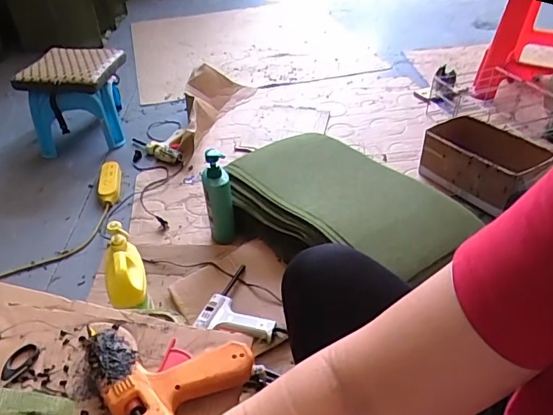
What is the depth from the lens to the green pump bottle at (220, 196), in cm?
115.0
